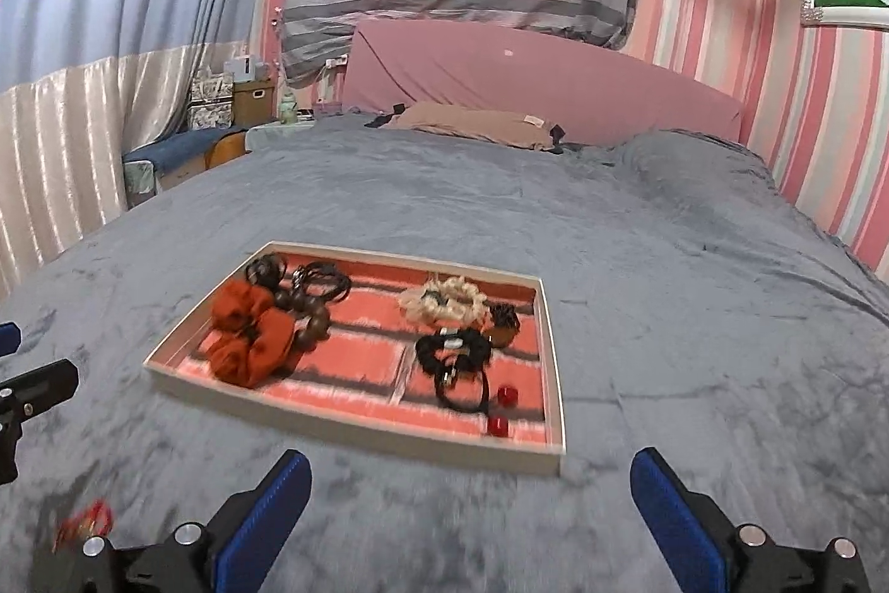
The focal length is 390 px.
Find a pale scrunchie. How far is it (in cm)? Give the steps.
Pixel: (461, 305)
Edges: (399, 301), (486, 301)
Size in the image = 486 − 399 = 87 px
Real size ≈ 8.9 cm
Depth = focal length × real size ÷ size in the image = 390 × 8.9 ÷ 87 = 39.9 cm
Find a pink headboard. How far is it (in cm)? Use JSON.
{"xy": [605, 97], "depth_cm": 146.7}
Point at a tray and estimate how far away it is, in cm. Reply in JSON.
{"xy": [359, 390], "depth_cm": 30.4}
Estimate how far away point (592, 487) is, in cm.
26.0
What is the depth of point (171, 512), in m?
0.185
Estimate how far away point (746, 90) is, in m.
1.306
